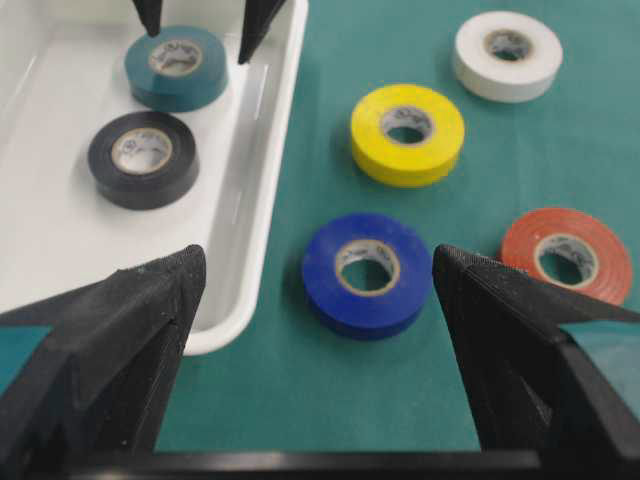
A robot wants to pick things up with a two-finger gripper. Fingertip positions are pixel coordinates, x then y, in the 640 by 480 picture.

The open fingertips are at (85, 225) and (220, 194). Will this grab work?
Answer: No

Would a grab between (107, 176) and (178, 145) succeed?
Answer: No

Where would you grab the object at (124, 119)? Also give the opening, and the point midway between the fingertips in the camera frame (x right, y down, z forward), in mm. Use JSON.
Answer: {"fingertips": [[78, 187], [214, 148]], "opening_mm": 90, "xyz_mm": [-105, -44, 411]}

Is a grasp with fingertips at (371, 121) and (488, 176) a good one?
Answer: No

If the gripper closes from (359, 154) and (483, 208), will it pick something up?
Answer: No

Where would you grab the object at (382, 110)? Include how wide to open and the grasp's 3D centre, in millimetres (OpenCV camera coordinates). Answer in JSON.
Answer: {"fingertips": [[339, 126], [470, 153]], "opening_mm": 90, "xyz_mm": [63, -64, 428]}

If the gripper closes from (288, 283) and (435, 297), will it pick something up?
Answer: Yes

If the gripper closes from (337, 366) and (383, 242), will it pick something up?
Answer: No

